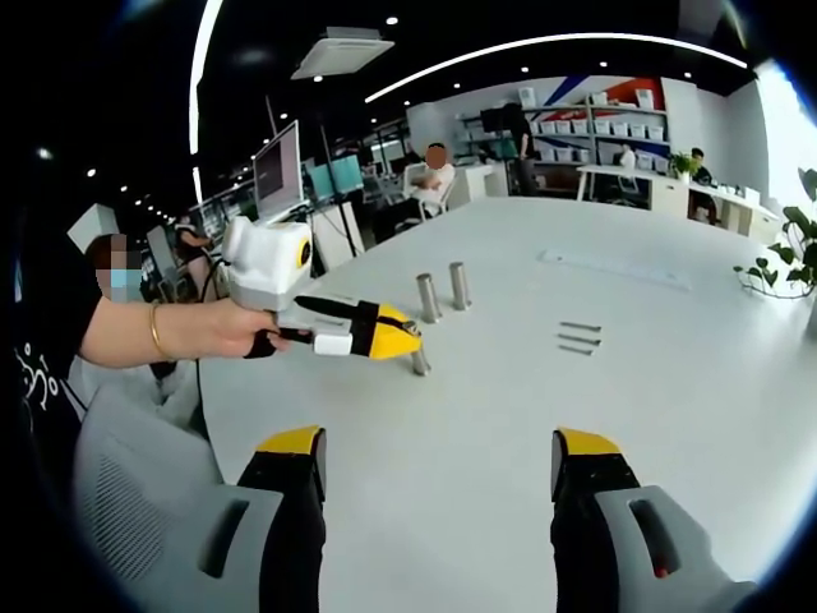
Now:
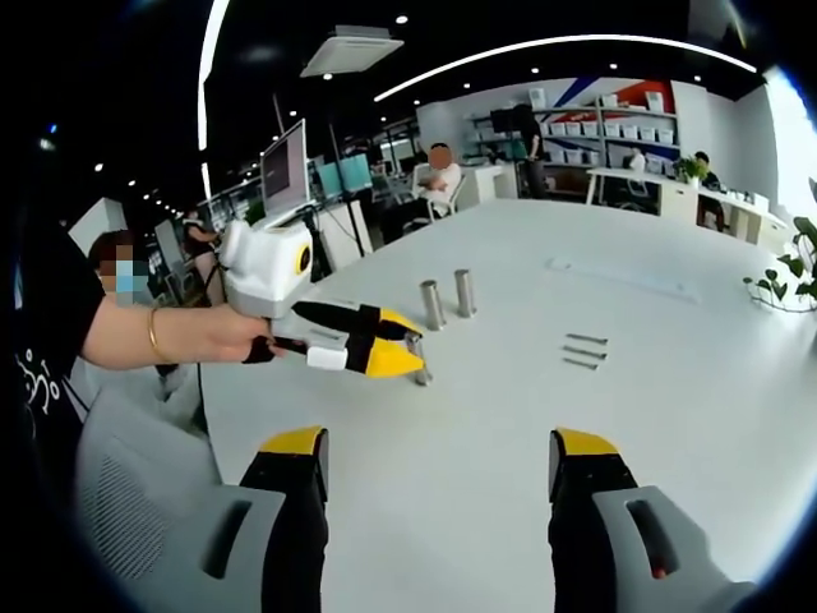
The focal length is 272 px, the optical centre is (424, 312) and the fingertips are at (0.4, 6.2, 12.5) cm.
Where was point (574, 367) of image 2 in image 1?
[568, 354]
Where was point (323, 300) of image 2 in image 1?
[322, 295]
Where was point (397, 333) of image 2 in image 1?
[396, 324]
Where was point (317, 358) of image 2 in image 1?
[324, 344]
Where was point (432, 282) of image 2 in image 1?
[427, 276]
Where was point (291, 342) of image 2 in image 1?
[297, 333]
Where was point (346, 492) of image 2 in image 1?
[347, 485]
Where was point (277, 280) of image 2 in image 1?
[280, 273]
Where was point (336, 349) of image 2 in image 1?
[341, 335]
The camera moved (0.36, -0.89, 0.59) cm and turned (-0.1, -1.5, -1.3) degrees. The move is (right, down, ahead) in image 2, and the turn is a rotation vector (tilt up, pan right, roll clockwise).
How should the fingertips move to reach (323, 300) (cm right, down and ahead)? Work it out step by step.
Same point in image 1: (322, 295)
Lens distortion: small
Without the rotation = (322, 295) rotated by (0.1, 1.5, 1.3) degrees = (330, 292)
Shift in y = 292 - 300 = -8 px, too small to triangulate
Depth by eye: about 25.0 cm
Right of the camera: about -9.8 cm
Down from the camera: about -1.2 cm
From the fingertips = (right, down, depth) - fingertips = (-9.8, -1.2, 25.0) - (0.4, 6.2, 12.5) = (-10.2, -7.4, 12.5) cm
Would the fingertips close on that exact spot? no
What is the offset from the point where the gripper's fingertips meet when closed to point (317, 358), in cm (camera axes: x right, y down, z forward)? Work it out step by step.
Same point in image 1: (324, 344)
Lens distortion: too large to triangulate
Depth by eye: about 20.0 cm
Right of the camera: about -8.4 cm
Down from the camera: about 3.6 cm
From the fingertips = (right, down, depth) - fingertips = (-8.4, 3.6, 20.0) - (0.4, 6.2, 12.5) = (-8.8, -2.6, 7.5) cm
Would the fingertips close on that exact spot? no
